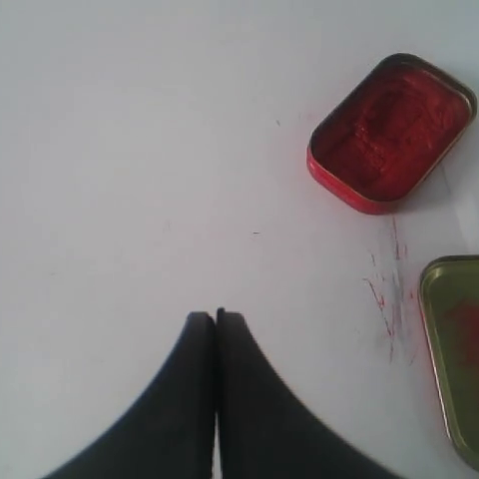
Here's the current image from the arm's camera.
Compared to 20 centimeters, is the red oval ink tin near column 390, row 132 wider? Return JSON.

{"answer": false}

